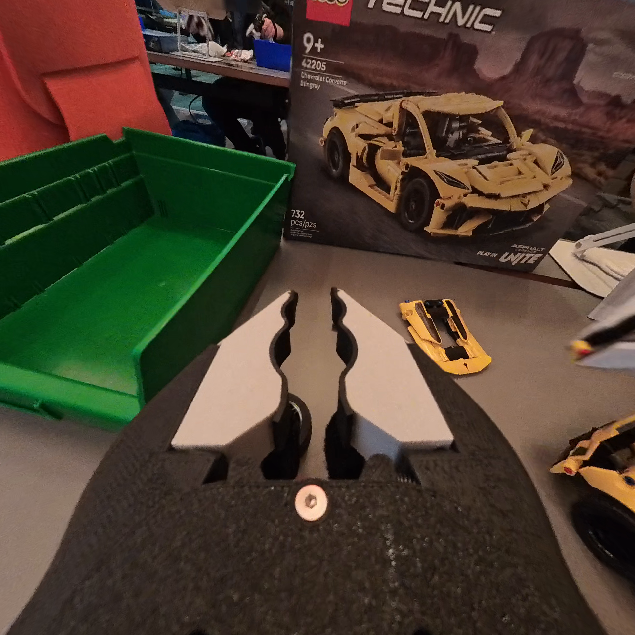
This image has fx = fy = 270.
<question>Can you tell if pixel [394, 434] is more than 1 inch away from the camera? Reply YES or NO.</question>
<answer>YES</answer>
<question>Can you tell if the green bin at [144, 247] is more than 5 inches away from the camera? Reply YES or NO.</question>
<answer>YES</answer>
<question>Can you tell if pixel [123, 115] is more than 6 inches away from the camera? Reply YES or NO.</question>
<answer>YES</answer>
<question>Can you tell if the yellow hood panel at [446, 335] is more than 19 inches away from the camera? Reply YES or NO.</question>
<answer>NO</answer>
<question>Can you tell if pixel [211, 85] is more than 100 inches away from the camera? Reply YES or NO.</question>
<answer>NO</answer>
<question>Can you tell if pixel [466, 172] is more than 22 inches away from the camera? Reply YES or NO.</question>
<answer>NO</answer>
